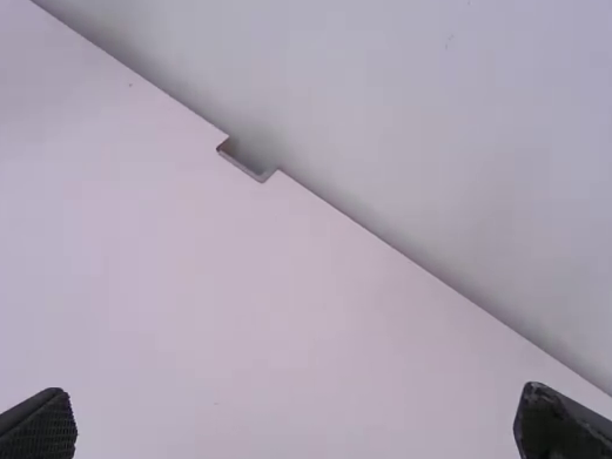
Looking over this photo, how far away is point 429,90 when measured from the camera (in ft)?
1.272

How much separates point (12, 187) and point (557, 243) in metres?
0.480

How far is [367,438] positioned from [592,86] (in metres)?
0.307

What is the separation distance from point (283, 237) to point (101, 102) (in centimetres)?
24.0

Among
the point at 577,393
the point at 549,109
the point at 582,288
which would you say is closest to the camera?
the point at 549,109

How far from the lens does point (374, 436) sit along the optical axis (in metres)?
0.365

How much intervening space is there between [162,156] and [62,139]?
0.308 ft

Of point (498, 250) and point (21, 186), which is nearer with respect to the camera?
point (21, 186)

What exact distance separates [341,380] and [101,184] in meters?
0.278

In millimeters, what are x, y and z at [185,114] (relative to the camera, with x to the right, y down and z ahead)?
(-134, -127, 507)

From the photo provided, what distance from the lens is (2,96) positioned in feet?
1.448

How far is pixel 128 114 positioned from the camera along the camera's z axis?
480 millimetres

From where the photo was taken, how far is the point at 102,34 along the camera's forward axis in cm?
54.3

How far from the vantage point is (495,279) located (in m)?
0.471

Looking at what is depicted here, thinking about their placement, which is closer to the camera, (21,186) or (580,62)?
(580,62)

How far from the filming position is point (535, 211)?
40.5 centimetres

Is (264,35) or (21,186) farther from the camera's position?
(264,35)

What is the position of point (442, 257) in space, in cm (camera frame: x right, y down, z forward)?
(14.3, 3.0, 48.8)

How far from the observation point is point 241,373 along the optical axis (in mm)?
360

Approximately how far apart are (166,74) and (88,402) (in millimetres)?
370

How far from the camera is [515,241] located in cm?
43.2

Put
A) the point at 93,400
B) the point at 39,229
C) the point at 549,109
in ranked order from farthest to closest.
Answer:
the point at 39,229
the point at 549,109
the point at 93,400

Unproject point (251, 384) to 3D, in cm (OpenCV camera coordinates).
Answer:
(-4.3, 12.2, 35.8)
